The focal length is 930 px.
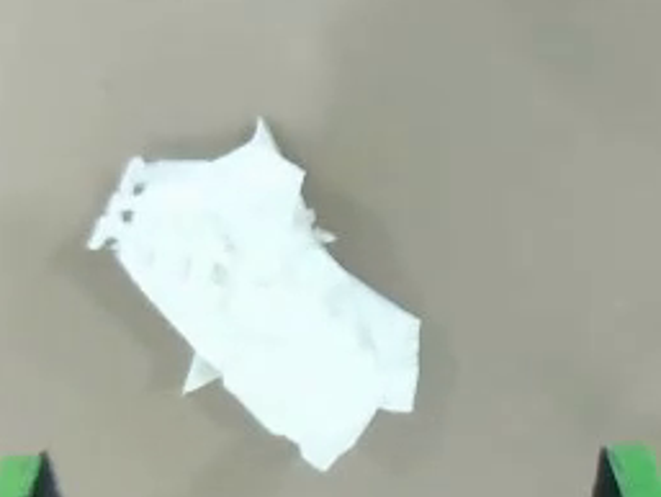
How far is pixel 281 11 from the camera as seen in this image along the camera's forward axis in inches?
8.70

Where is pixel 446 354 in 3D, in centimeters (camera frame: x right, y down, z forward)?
(3.1, 2.8, 24.6)

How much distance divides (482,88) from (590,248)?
5.0 centimetres

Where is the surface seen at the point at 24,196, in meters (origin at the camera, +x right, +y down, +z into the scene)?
(-0.082, -0.014, 0.242)

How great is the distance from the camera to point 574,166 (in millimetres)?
227

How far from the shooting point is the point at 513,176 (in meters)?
0.23

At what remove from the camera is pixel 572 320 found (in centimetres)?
24.0

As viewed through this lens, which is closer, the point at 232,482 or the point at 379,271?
the point at 379,271

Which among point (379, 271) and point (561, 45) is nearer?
point (561, 45)

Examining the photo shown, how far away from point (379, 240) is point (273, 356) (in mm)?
40

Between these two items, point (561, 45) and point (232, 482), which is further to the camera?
point (232, 482)

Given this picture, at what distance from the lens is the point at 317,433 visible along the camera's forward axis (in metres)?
0.23

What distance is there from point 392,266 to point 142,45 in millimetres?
85

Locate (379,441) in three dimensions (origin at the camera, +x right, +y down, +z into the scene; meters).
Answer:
(0.013, 0.054, 0.257)

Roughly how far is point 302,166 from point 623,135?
81 millimetres

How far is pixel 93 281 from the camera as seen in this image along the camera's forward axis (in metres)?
0.25

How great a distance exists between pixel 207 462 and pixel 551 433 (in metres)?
0.10

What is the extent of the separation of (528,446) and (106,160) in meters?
0.14

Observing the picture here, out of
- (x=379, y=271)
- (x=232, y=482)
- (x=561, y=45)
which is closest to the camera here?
(x=561, y=45)

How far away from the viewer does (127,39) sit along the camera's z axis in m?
0.23

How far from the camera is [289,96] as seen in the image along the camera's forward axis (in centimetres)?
22.8

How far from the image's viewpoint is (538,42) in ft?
0.72

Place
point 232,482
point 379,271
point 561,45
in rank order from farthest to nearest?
point 232,482, point 379,271, point 561,45
